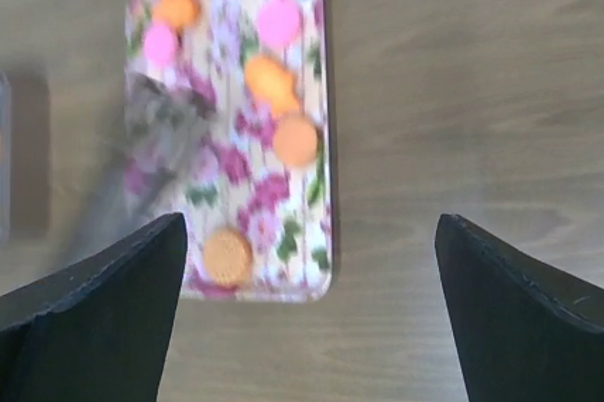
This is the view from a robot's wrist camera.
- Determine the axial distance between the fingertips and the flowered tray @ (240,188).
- Something like 21.4 centimetres.
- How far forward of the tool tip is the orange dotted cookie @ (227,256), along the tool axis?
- About 16.0 centimetres.
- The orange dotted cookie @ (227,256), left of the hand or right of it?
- The orange dotted cookie @ (227,256)? left.
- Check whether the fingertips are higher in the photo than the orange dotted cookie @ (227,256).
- Yes.
